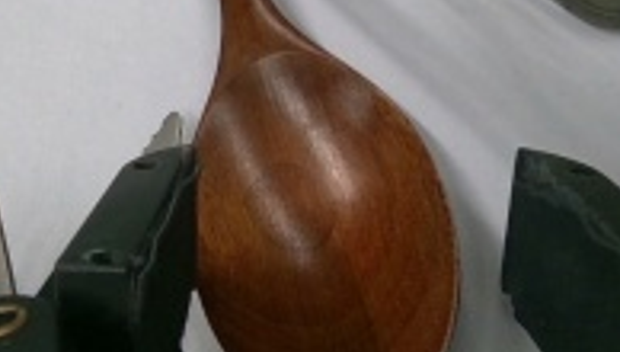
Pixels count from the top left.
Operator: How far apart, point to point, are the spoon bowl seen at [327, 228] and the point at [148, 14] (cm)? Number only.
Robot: 8
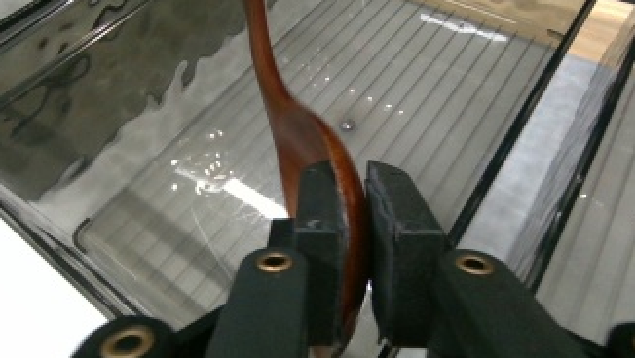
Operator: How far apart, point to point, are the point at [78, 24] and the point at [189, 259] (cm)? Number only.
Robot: 11
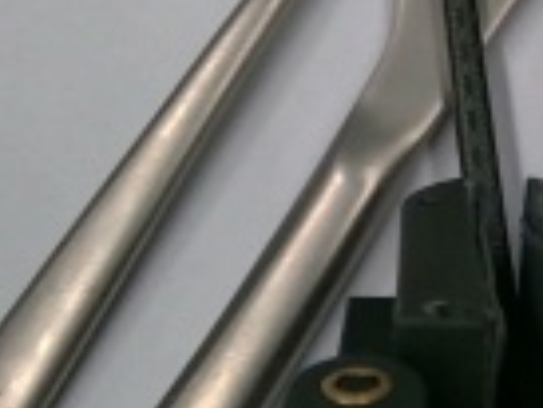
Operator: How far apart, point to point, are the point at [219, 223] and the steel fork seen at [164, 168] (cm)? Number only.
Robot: 1
